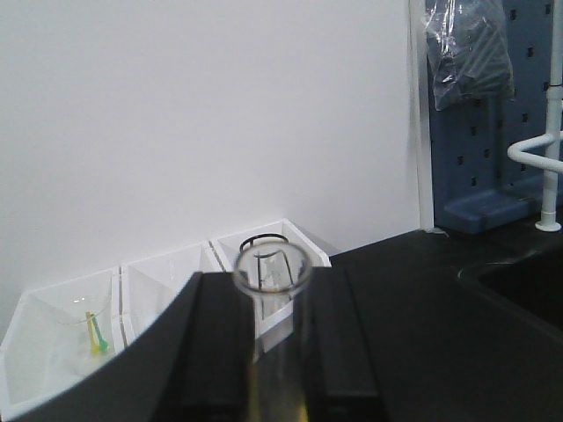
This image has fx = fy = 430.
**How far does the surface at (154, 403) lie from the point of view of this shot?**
Its depth is about 6.4 centimeters.

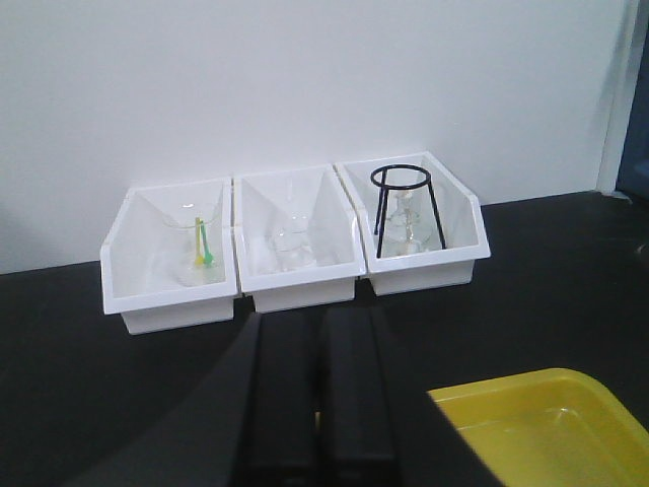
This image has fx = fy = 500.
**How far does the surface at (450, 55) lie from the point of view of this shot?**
Its depth is about 74.2 centimeters.

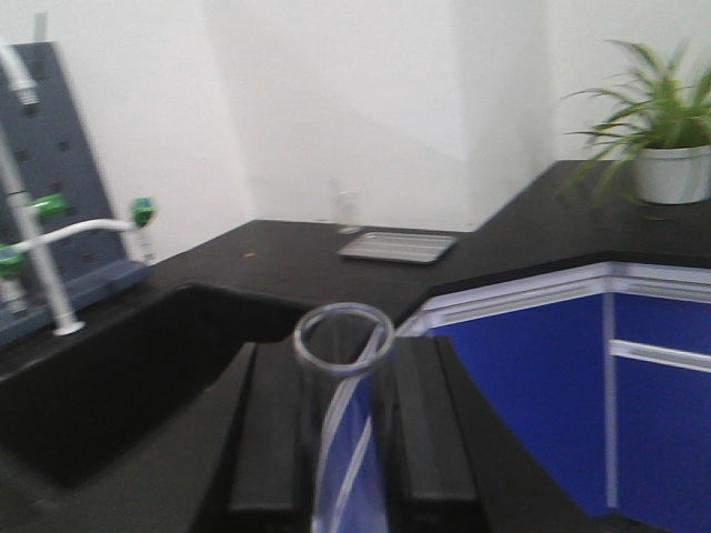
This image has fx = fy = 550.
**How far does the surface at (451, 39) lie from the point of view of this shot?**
Its depth is about 112.6 centimeters.

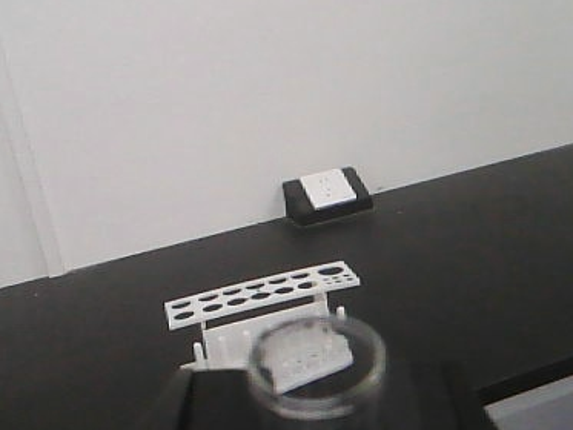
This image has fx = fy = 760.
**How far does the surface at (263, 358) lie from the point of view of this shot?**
Its depth is about 10.2 centimeters.

